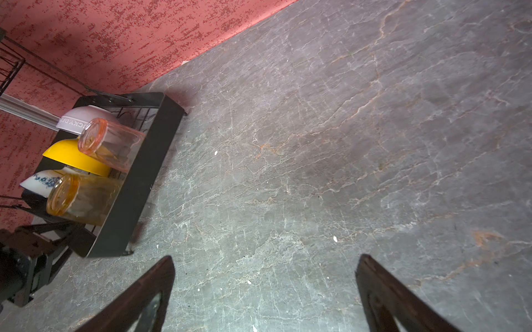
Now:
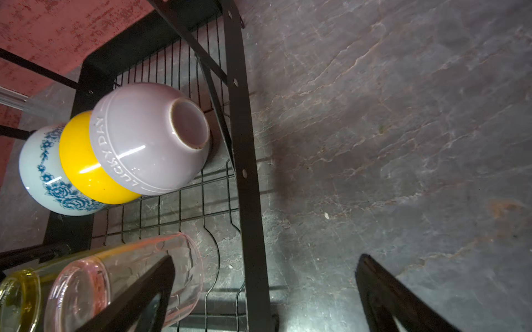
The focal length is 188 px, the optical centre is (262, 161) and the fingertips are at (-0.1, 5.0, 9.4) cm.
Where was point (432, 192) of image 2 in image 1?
[424, 222]
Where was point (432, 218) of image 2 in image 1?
[426, 244]
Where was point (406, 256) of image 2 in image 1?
[405, 277]
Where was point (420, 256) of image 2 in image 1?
[417, 277]
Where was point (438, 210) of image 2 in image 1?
[430, 238]
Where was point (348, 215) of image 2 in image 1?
[354, 239]
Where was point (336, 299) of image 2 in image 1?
[344, 315]
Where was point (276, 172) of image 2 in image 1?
[291, 199]
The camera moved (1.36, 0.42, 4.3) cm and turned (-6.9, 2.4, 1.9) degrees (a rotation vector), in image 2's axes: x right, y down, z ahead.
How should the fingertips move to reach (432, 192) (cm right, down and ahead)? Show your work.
Same point in image 1: (424, 222)
Lens distortion: small
Without the rotation = (424, 222) rotated by (6.9, -2.4, -1.9) degrees = (408, 191)
Parallax in x = 408 − 432 = -24 px
Pixels from centre = 408 − 262 = 146 px
Depth = (focal length × move right − pixels from centre × move ahead) / parallax = (188 × 1.36 − 146 × 4.3) / (-24) = (255.68 − 627.8) / (-24) = -372.12 / (-24) = 15.5 cm
Right of the camera = (x − centre x) × depth / focal length = (432 − 262) × 15.5 / 188 = 14.0 cm
Down from the camera = (y − centre y) × depth / focal length = (192 − 161) × 15.5 / 188 = 2.6 cm
From the fingertips = (right, down, depth) − fingertips = (14.0, 2.6, 15.5) − (-0.1, 5.0, 9.4) = (14.1, -2.4, 6.1) cm
Between the fingers? no
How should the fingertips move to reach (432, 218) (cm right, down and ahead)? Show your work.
Same point in image 1: (426, 244)
Lens distortion: small
Without the rotation = (426, 244) rotated by (6.9, -2.4, -1.9) degrees = (408, 211)
Parallax in x = 408 − 432 = -24 px
Pixels from centre = 408 − 262 = 146 px
Depth = (focal length × move right − pixels from centre × move ahead) / parallax = (188 × 1.36 − 146 × 4.3) / (-24) = (255.68 − 627.8) / (-24) = -372.12 / (-24) = 15.5 cm
Right of the camera ≈ 14.1 cm
Down from the camera ≈ 4.4 cm
From the fingertips = (right, down, depth) − fingertips = (14.1, 4.4, 15.5) − (-0.1, 5.0, 9.4) = (14.2, -0.6, 6.1) cm
Between the fingers? no
